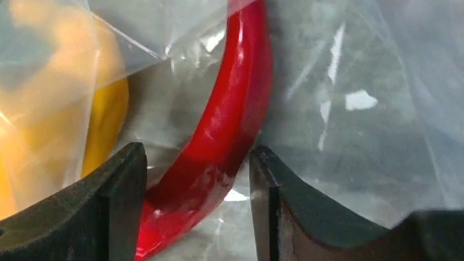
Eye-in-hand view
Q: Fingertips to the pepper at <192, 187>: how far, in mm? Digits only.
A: 13
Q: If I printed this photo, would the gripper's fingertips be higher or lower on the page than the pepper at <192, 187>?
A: higher
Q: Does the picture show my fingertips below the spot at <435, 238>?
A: no
